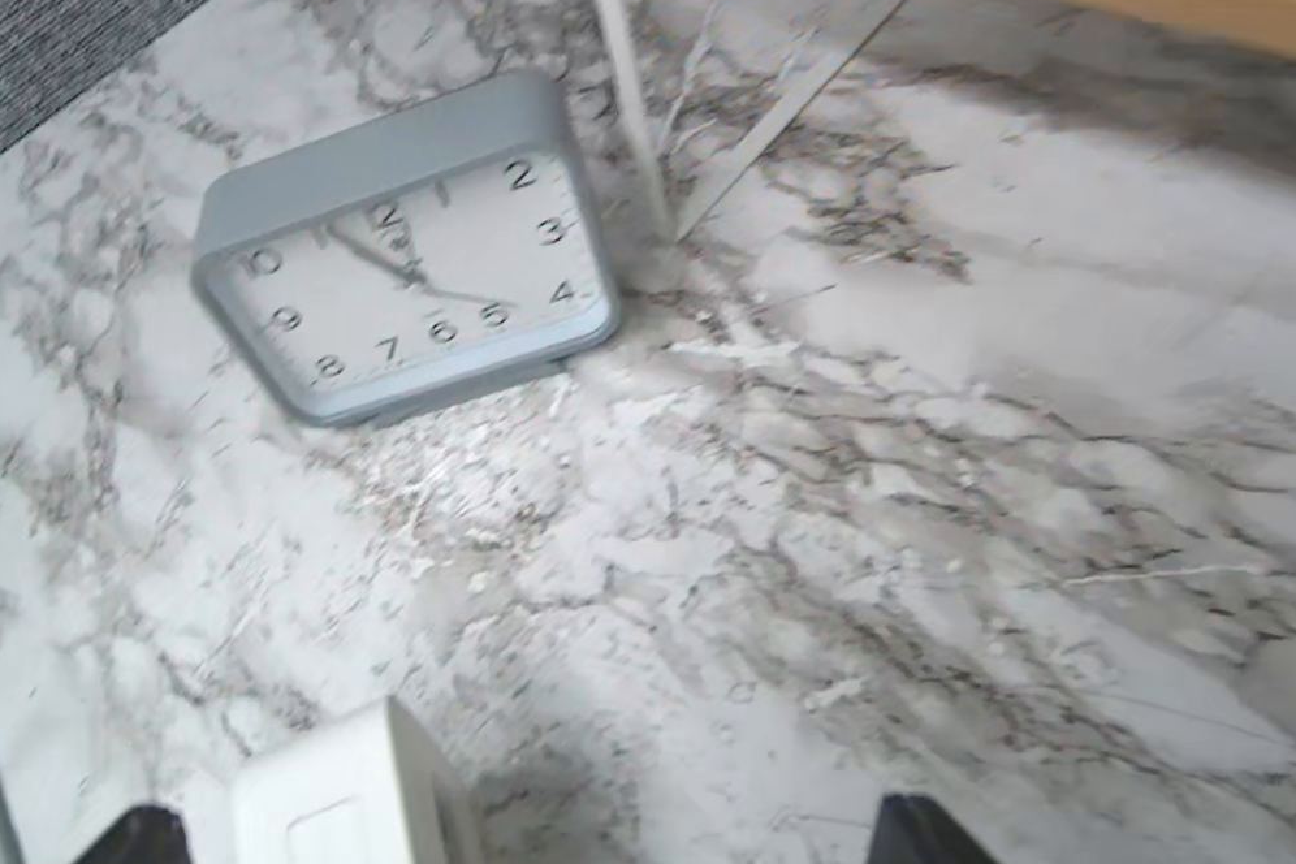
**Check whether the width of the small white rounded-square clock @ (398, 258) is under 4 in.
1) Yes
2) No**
2

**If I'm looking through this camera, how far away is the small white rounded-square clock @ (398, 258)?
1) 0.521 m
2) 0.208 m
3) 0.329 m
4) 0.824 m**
3

